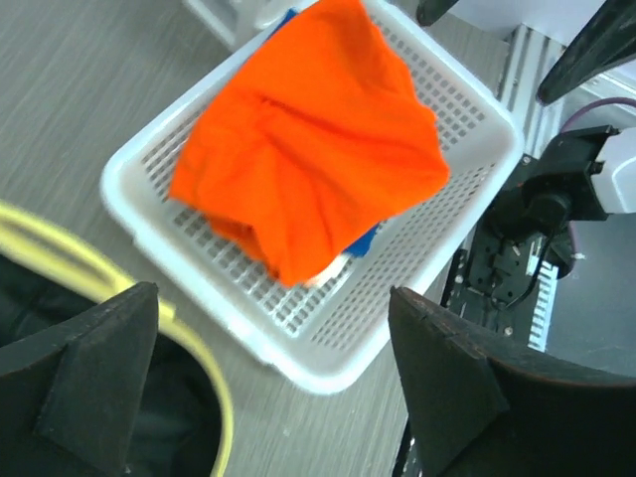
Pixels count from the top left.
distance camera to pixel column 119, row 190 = 32.3 cm
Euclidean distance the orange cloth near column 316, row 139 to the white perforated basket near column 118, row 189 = 16.4 cm
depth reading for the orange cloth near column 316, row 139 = 35.8 cm
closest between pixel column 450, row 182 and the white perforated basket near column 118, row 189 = the white perforated basket near column 118, row 189
